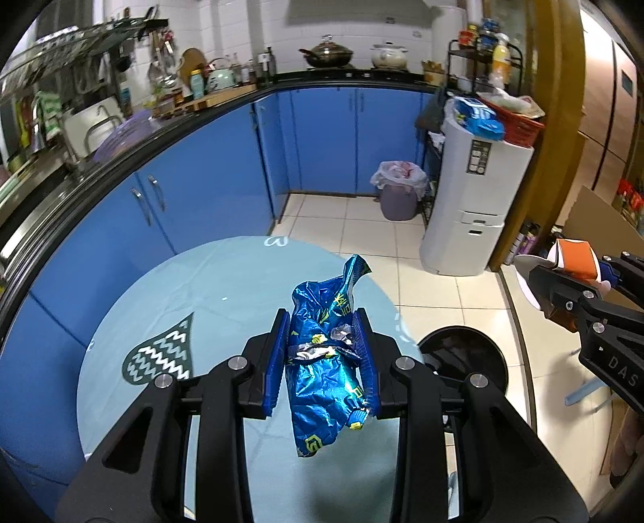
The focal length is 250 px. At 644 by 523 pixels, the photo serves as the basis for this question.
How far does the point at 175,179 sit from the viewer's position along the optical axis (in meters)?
0.591

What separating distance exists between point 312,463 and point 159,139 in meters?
0.737

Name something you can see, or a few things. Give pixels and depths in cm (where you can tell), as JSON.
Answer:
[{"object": "crumpled blue foil wrapper", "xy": [326, 362], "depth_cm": 9.0}, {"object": "carton", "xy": [576, 260]}, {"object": "bin", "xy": [463, 358], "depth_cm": 49.0}, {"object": "round table", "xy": [226, 290], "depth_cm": 37.0}]

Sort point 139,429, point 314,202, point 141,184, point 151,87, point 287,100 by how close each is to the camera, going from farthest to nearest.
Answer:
point 314,202, point 287,100, point 151,87, point 141,184, point 139,429

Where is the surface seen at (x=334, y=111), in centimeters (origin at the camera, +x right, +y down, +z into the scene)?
(7.6, -84.3, 124.3)

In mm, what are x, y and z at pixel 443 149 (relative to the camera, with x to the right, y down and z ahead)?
(498, -445, 850)

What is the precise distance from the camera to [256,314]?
0.335 metres

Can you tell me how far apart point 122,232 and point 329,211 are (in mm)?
1250

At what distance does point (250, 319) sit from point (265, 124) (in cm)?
111.4

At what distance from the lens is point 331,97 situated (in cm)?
118.1

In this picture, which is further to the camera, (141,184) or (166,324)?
(141,184)

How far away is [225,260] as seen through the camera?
16.58 inches

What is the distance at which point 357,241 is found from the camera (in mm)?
1333

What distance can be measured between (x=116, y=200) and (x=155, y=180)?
0.425 feet

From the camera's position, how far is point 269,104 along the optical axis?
111.9 cm

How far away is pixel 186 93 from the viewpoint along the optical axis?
3.619 feet

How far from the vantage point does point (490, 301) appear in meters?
0.982

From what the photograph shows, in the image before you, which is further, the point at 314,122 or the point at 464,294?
the point at 314,122
